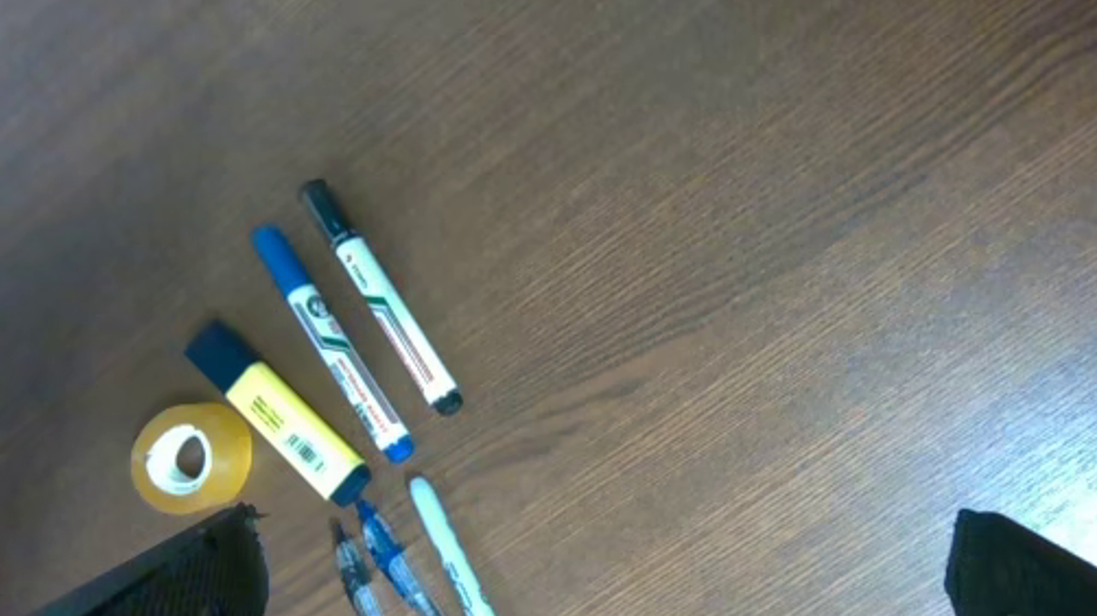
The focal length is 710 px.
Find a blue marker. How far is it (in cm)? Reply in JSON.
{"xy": [361, 389], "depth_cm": 34.8}
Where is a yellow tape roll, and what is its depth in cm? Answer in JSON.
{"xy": [206, 422], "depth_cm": 35.5}
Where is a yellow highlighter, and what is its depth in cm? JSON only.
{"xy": [307, 442], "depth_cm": 34.8}
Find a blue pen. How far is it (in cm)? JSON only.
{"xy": [385, 551], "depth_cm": 34.8}
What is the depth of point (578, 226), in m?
0.354
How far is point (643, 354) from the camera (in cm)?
34.3
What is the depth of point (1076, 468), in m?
0.311
